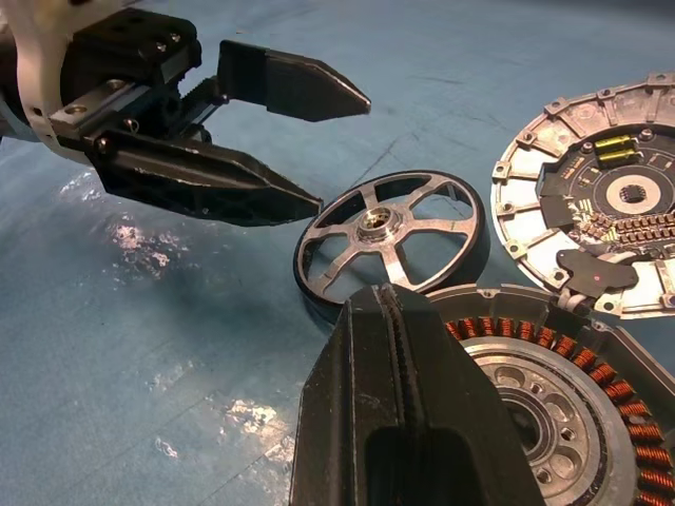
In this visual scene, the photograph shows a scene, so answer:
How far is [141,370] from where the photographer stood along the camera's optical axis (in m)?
0.174

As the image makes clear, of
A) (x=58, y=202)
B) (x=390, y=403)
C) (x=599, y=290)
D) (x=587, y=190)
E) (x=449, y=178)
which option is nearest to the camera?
(x=390, y=403)

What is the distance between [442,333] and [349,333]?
0.058 feet

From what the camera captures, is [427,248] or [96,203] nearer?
[427,248]

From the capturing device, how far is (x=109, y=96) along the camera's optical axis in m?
0.146

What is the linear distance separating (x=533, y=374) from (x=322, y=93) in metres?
0.142

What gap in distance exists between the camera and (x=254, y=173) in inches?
5.20

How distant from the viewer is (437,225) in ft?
0.554

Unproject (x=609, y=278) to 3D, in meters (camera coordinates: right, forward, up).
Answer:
(0.090, 0.135, -0.008)

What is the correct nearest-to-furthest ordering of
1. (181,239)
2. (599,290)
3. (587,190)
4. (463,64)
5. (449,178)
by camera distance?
1. (599,290)
2. (587,190)
3. (449,178)
4. (181,239)
5. (463,64)

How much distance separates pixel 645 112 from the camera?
0.152 meters

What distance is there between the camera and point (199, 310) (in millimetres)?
195

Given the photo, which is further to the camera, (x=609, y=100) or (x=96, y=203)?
(x=96, y=203)

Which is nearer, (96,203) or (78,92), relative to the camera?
(78,92)

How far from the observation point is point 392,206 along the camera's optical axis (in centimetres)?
18.6

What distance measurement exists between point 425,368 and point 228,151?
100mm

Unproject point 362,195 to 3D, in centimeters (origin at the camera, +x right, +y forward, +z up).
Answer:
(1.4, 20.3, 2.8)

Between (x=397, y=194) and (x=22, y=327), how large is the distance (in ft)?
0.628

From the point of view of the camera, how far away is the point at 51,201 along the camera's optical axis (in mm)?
267

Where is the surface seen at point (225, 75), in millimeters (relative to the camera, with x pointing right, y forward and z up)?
(-50, 191, 83)

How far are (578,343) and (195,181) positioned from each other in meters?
0.138

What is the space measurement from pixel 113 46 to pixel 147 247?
0.112 meters

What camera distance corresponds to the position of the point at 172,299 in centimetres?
20.1
